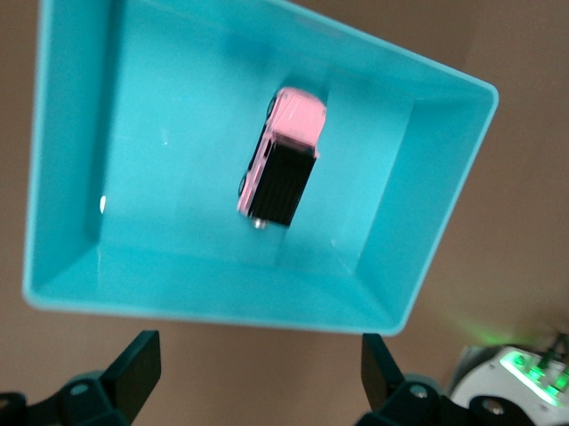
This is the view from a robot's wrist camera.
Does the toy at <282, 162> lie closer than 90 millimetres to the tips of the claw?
nope
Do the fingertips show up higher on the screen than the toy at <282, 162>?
nope
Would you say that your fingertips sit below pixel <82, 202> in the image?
yep
